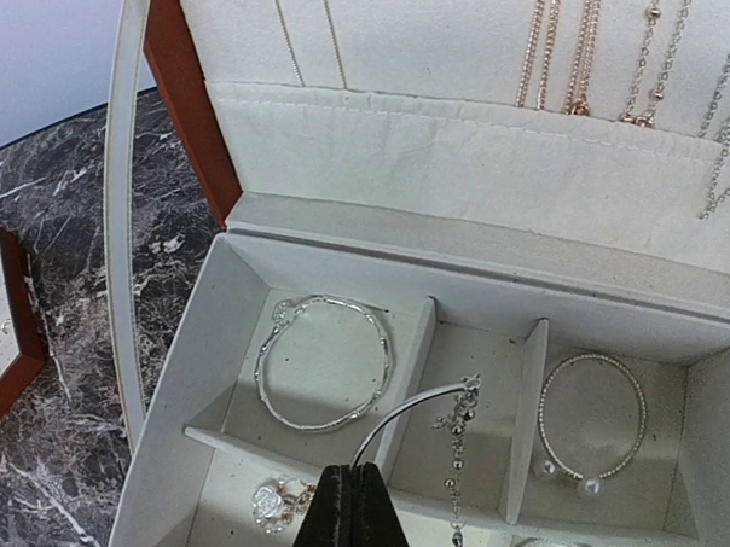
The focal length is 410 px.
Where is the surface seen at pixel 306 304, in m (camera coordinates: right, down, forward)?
(-0.029, 0.015, 0.201)

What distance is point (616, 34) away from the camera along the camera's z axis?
0.267ft

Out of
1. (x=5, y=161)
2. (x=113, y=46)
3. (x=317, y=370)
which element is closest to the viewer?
(x=317, y=370)

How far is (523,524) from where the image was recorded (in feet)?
0.404

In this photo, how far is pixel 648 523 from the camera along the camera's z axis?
13.4cm

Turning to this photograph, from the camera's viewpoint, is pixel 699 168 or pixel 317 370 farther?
pixel 317 370

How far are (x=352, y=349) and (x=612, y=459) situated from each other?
0.436ft

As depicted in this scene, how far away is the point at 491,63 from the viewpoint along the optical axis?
101 millimetres

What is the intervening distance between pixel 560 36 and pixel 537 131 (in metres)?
0.030

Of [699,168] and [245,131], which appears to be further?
[245,131]

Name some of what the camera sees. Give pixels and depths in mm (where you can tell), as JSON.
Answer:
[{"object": "divider", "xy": [415, 343], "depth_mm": 156}, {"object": "bangle", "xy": [324, 361]}, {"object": "thin silvery bracelet", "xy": [405, 406]}, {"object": "necklaces", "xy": [580, 48]}]

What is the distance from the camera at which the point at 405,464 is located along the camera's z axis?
16.9 centimetres

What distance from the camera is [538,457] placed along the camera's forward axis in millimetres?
157

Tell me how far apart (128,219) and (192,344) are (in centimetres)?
6.2

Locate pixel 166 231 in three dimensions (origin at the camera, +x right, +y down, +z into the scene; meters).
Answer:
(-0.131, -0.028, 0.251)

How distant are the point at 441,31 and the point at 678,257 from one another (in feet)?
0.375

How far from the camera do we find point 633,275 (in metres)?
0.128

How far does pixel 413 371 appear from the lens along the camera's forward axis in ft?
0.509
